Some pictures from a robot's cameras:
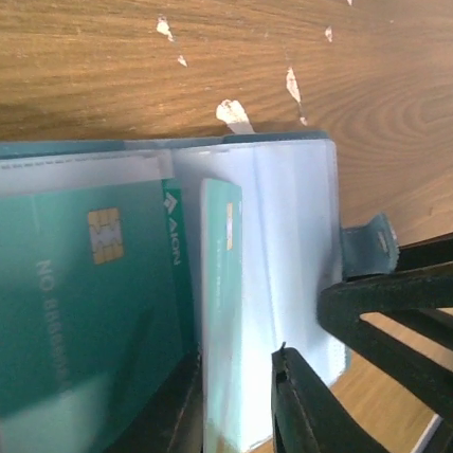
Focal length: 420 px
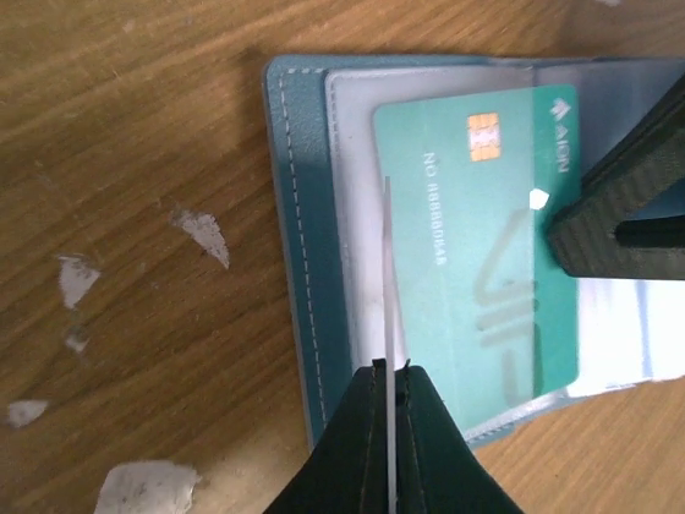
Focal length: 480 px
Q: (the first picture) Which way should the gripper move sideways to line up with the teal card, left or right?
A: left
